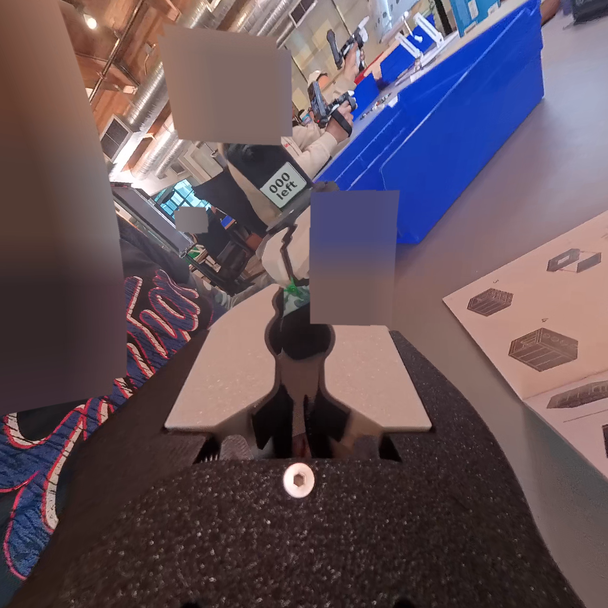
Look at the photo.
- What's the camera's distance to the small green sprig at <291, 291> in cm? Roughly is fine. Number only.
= 15
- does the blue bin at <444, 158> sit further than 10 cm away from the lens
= Yes
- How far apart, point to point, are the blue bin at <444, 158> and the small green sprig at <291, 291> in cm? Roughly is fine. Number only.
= 25
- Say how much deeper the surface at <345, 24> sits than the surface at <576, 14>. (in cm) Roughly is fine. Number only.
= 419
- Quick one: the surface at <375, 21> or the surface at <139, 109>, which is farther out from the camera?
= surface at <139, 109>
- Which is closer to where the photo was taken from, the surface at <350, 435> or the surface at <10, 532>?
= surface at <350, 435>
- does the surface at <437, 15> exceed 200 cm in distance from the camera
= Yes
